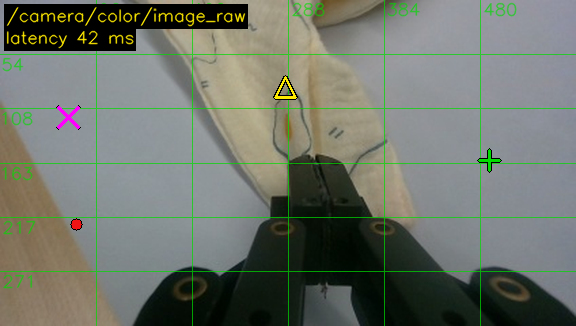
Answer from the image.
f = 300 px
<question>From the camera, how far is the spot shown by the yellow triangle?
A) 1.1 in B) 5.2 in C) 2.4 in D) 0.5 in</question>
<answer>B</answer>
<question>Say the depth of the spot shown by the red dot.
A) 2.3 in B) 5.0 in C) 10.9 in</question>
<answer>B</answer>
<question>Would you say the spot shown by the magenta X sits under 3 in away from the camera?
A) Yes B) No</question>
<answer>B</answer>
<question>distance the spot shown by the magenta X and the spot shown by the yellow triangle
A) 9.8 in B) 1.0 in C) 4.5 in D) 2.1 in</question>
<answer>C</answer>
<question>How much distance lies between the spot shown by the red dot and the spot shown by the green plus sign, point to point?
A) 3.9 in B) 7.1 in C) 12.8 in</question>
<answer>B</answer>
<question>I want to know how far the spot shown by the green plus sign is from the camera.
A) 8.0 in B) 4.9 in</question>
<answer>B</answer>
